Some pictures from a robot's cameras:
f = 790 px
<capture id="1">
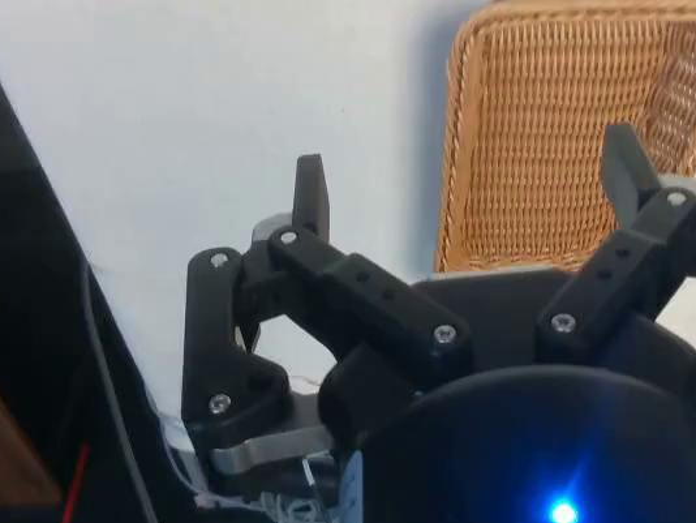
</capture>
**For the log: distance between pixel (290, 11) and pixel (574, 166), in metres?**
0.257

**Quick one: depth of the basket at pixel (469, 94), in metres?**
0.547

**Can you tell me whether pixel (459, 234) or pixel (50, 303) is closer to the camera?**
pixel (459, 234)

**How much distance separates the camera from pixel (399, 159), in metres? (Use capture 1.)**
0.657

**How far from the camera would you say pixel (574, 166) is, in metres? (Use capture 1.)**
0.640

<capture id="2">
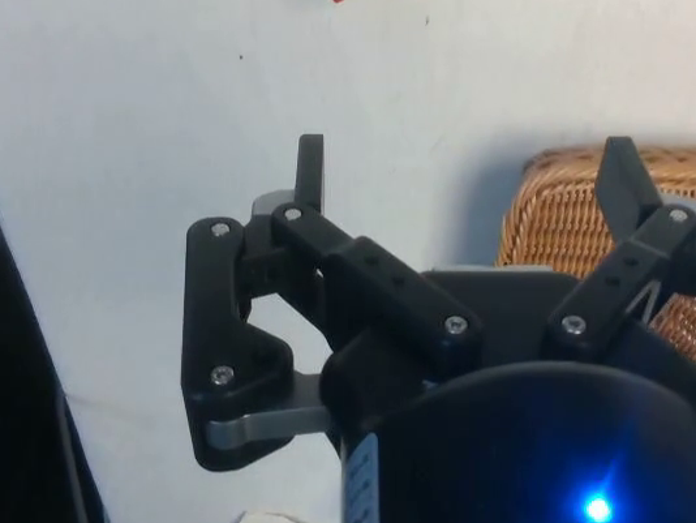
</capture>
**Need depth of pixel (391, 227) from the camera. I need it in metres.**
0.568

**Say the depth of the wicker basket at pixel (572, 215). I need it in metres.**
0.549

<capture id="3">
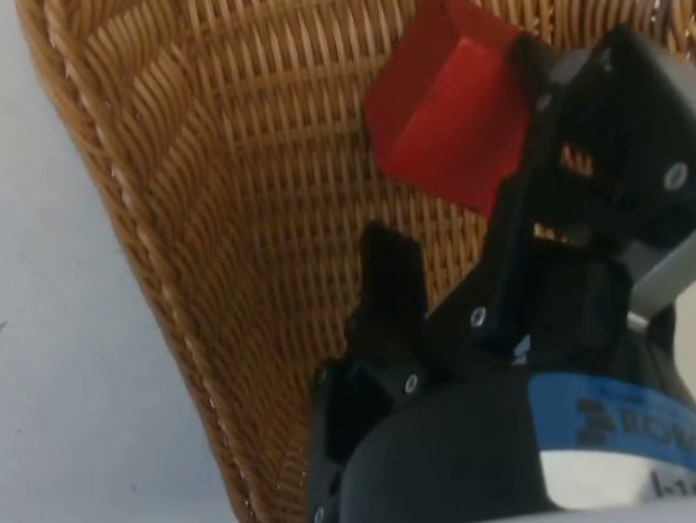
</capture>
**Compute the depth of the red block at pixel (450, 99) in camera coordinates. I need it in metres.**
0.236

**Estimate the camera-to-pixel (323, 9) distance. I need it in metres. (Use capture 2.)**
0.462

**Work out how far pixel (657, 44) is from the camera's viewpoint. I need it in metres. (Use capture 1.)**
0.566

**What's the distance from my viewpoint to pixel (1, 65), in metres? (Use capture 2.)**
0.484

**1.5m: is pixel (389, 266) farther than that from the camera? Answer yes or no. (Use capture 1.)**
No

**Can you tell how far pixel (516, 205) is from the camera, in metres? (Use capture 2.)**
0.475

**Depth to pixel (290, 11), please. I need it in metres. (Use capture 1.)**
0.565

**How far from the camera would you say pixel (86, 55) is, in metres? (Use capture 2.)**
0.480

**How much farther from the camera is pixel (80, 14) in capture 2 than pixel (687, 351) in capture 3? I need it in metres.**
0.073

